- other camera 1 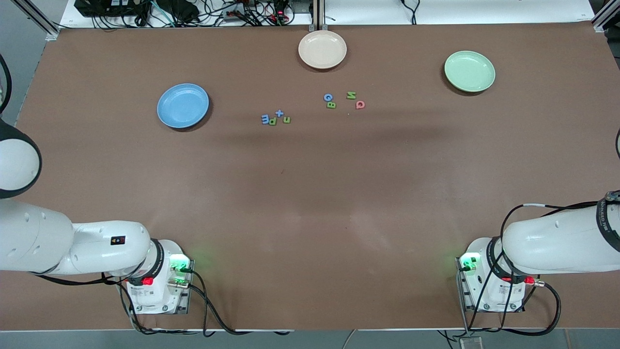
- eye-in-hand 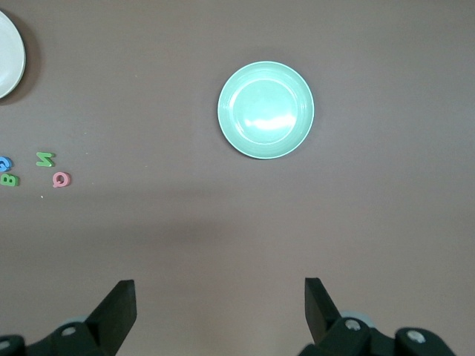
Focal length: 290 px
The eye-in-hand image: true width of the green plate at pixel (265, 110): 197 mm
